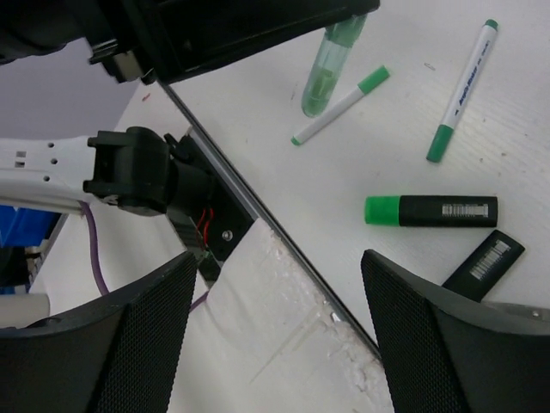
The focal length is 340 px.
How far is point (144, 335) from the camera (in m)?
0.094
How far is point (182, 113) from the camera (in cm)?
53.1
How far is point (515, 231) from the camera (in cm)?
25.1
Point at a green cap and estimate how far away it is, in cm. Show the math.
Location: (381, 208)
Endpoints: (364, 211), (398, 211)
Size in pixels = 398 - 364 = 34 px
Physical size ~ 3.0 cm
Distance from the camera = focal length * physical size / size in pixels = 340 * 3.0 / 34 = 30.0 cm
